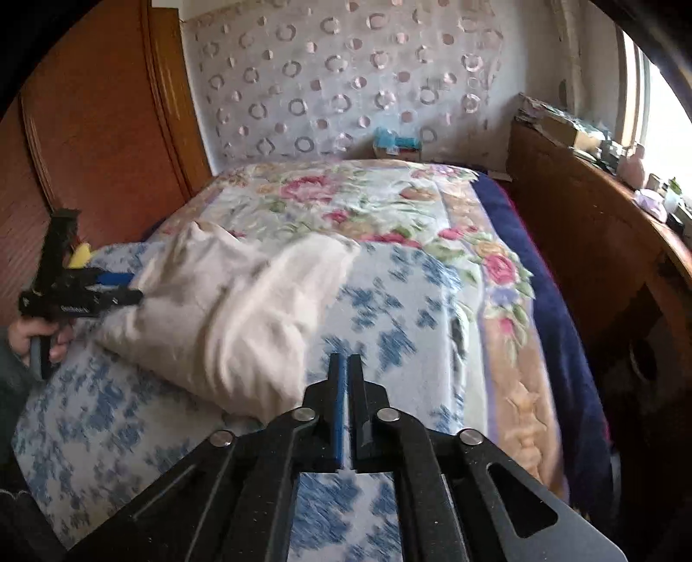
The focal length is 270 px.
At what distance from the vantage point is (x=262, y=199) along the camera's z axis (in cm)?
109.2

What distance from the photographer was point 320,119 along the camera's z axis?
1649 mm

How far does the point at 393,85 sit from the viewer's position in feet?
4.589

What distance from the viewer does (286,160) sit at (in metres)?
1.917

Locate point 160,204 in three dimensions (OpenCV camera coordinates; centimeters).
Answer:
(-87.2, -42.7, 100.4)

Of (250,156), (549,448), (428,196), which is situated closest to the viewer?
(549,448)

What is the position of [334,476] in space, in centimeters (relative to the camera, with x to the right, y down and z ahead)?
(-0.9, 14.6, 18.1)

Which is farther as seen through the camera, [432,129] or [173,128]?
[432,129]

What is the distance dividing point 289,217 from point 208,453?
0.959 metres

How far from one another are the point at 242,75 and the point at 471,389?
7.453 ft

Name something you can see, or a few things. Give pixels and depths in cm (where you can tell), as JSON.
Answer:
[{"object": "curtain", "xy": [346, 78], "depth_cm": 139.8}, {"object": "wooden cabinet", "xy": [597, 225]}, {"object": "rose-patterned quilt", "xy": [346, 203], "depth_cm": 99.0}]

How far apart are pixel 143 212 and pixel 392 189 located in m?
1.107

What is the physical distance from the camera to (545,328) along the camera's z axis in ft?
1.813

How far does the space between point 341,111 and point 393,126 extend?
0.390 metres

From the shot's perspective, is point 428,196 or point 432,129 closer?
point 428,196

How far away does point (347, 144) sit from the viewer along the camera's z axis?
69.85 inches

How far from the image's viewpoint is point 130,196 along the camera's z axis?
81.7 centimetres

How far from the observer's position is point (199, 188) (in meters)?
1.303
